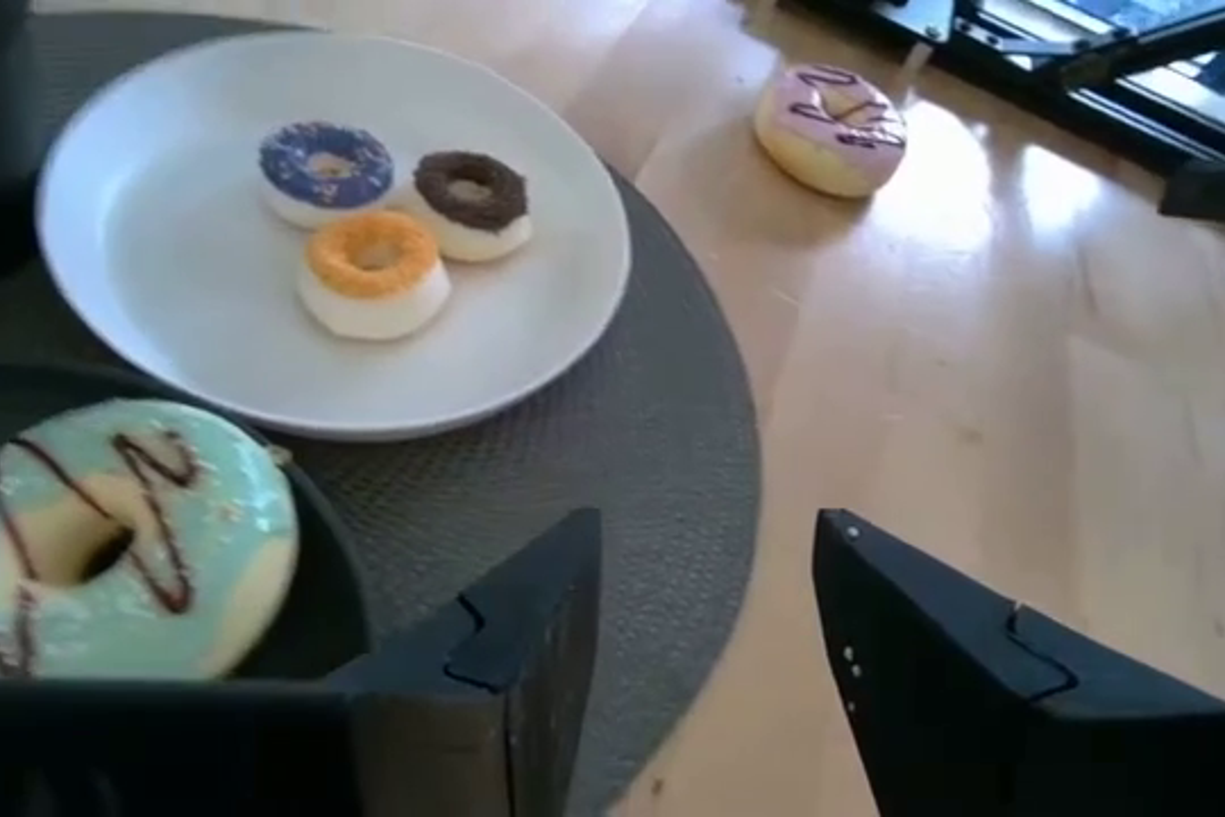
Pushing the white donut at pixel 826,121 to the white plate at pixel 171,250 moves it, in depth from the camera, closer
In image terms, the vertical direction the white plate at pixel 171,250 must move to reach the white donut at pixel 826,121 is up.
To place the white plate at pixel 171,250 at the white donut at pixel 826,121, the robot would have to move it horizontally to the right in the image.
